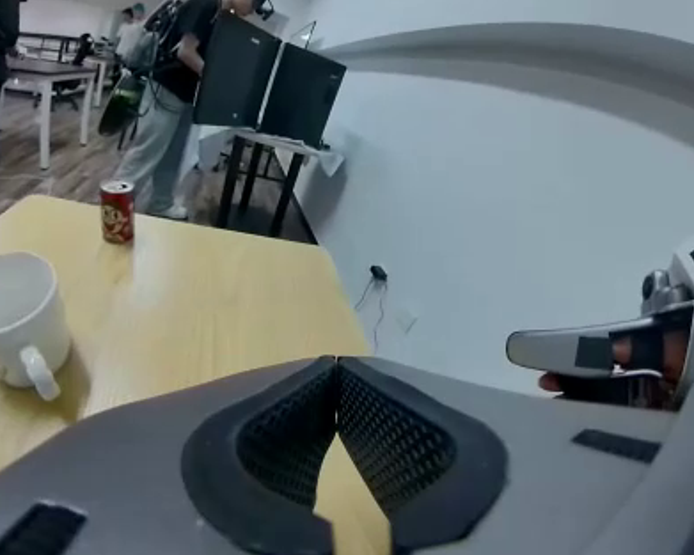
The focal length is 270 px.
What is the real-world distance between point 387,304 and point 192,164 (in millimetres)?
1305

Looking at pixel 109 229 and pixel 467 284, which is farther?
pixel 467 284

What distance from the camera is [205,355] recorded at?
27.6 centimetres

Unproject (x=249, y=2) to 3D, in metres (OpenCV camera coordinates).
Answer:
(-0.514, -1.433, 0.905)

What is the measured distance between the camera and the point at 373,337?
1289 mm

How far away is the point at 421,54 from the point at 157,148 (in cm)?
150.7

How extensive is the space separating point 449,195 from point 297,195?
178.0 cm

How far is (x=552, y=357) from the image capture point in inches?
5.98

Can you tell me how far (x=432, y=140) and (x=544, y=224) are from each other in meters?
0.601

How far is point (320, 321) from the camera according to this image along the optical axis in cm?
39.0

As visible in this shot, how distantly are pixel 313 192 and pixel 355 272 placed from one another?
973 millimetres

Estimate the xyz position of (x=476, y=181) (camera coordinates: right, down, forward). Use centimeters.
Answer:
(45.8, -32.1, 84.7)

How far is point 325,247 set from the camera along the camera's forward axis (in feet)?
5.947

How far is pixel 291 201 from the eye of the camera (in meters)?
2.517

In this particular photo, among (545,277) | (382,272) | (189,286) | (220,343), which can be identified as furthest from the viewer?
(382,272)

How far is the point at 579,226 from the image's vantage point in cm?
57.0

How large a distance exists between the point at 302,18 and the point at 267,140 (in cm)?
349.5

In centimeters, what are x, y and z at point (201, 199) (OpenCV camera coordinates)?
(-115.6, -58.9, 188.5)

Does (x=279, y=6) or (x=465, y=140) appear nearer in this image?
(x=465, y=140)

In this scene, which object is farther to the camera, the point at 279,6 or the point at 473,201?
the point at 279,6

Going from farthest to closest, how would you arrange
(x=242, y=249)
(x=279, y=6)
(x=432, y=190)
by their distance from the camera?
(x=279, y=6)
(x=432, y=190)
(x=242, y=249)

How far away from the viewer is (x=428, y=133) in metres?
1.033

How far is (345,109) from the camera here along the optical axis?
1.720 meters
